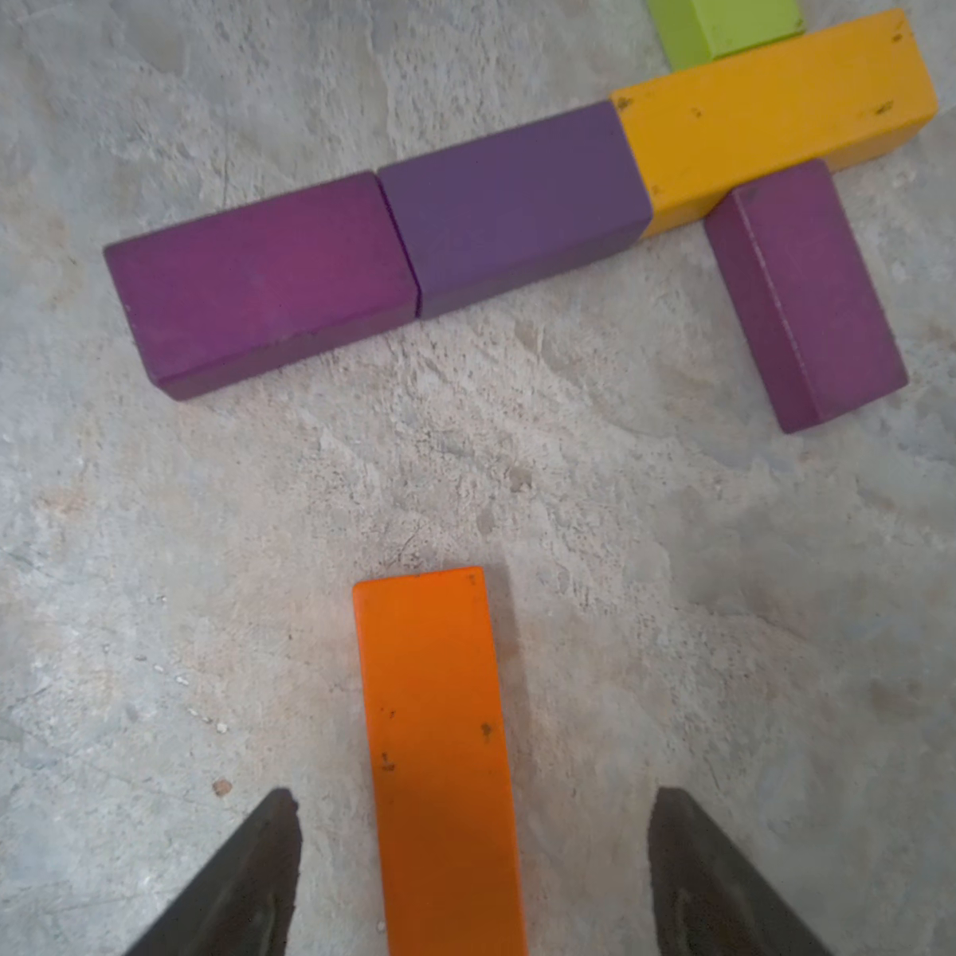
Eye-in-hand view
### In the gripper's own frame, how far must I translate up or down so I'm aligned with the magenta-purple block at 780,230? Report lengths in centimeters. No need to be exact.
up: 9 cm

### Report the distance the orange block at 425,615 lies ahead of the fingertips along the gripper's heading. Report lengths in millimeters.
33 mm

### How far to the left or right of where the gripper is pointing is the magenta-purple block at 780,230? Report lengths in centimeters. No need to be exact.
right: 8 cm

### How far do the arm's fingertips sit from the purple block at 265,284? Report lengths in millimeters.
109 mm

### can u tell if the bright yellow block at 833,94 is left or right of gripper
right

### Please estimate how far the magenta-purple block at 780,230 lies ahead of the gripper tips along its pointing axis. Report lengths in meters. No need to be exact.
0.10 m

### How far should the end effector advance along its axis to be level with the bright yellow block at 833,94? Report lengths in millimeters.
119 mm

